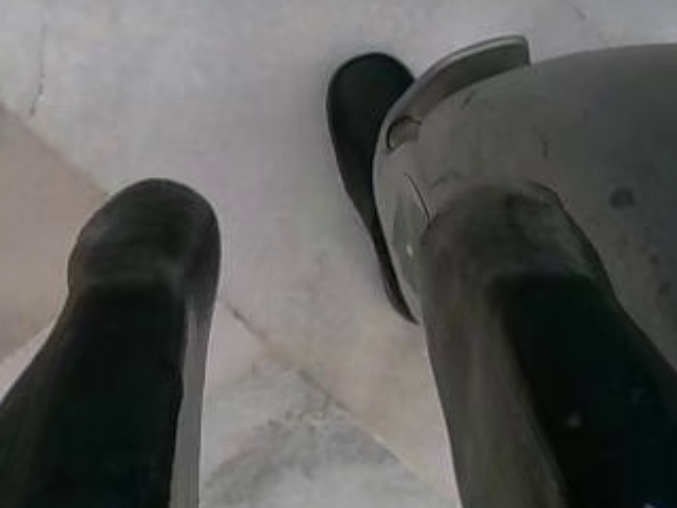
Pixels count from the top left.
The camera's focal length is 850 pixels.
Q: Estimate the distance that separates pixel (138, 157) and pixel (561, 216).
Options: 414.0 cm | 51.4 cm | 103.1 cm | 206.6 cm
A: 51.4 cm
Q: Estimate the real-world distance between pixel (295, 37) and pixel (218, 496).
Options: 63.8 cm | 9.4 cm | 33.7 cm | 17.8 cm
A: 33.7 cm
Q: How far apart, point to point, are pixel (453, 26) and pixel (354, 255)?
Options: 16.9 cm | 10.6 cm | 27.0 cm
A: 16.9 cm
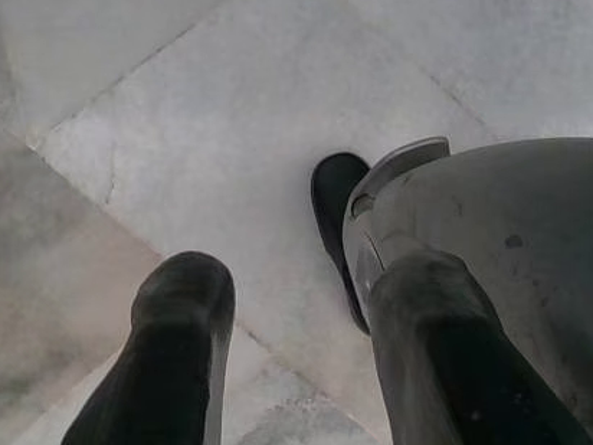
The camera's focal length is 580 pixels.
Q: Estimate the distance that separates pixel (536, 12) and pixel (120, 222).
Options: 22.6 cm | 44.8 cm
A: 44.8 cm
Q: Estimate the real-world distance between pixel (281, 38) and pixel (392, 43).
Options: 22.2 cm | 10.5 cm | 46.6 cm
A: 10.5 cm
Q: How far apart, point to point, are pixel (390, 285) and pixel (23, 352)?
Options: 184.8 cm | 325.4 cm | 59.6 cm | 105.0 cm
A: 59.6 cm
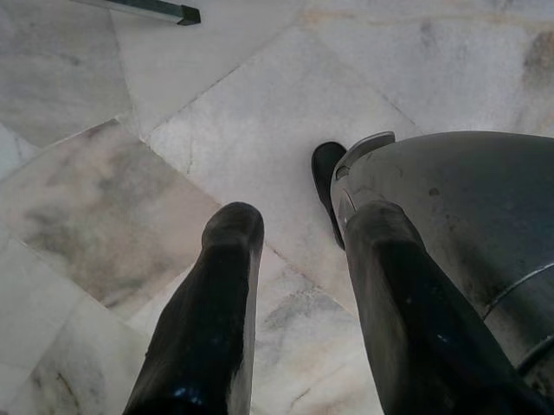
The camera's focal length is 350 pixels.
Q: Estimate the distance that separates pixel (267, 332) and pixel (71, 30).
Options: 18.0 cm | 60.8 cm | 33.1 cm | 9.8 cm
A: 60.8 cm
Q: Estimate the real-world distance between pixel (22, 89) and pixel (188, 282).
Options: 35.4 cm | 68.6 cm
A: 68.6 cm
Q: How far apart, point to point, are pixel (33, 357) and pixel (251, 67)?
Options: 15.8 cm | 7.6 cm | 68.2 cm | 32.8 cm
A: 68.2 cm
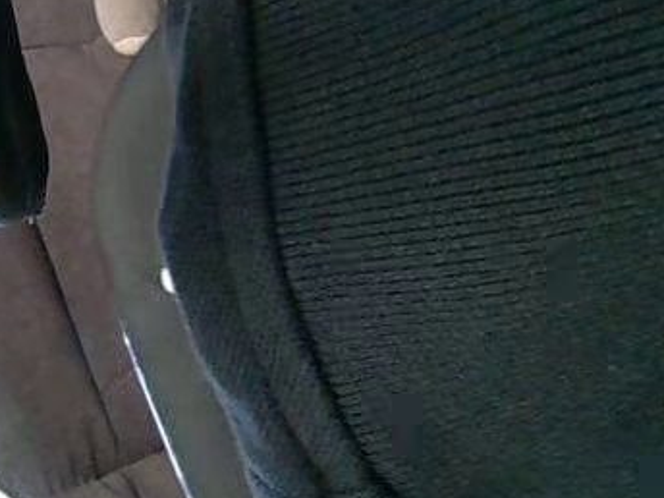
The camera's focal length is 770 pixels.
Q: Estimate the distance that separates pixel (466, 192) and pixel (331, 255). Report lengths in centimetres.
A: 1.8 cm.
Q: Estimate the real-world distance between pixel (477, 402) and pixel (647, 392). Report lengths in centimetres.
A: 1.6 cm.
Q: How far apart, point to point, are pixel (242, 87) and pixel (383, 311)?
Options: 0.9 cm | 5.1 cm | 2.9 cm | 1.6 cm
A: 2.9 cm
